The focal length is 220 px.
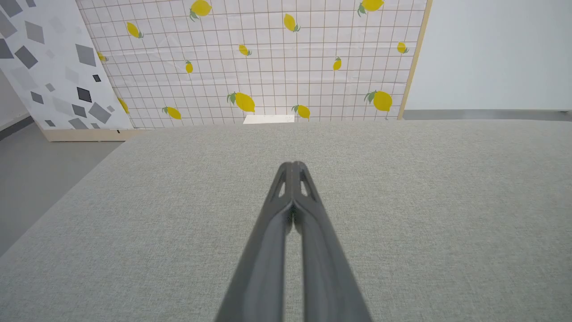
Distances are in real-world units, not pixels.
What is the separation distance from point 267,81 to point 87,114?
0.906 metres

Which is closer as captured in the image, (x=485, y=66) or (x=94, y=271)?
(x=94, y=271)

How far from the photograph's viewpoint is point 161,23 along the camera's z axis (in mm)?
778

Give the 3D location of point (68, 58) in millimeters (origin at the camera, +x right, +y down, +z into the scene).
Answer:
(-907, -393, 856)

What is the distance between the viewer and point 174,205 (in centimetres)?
27.6

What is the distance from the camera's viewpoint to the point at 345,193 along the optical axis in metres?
0.274

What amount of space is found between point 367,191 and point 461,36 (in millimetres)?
1068

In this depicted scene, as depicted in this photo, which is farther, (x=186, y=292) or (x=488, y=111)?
(x=488, y=111)

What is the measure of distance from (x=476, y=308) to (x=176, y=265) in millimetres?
274

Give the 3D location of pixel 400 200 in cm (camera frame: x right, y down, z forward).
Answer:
(13.9, 5.8, 26.2)

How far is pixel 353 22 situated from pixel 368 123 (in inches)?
20.10

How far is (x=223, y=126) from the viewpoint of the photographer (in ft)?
1.502

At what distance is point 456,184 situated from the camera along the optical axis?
279 millimetres

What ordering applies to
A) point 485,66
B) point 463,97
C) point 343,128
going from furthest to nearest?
1. point 463,97
2. point 485,66
3. point 343,128

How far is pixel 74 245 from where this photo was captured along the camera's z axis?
0.786 ft

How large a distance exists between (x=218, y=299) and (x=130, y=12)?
0.994 m

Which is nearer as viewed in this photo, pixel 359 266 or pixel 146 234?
pixel 359 266

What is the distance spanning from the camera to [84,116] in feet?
3.366

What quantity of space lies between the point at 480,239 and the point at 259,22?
83.6 cm

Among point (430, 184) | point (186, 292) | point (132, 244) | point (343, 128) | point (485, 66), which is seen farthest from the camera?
point (485, 66)

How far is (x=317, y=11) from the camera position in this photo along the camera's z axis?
741mm

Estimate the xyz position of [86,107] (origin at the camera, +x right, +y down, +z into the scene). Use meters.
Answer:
(-0.946, -0.217, 0.994)

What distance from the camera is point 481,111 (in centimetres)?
110.3
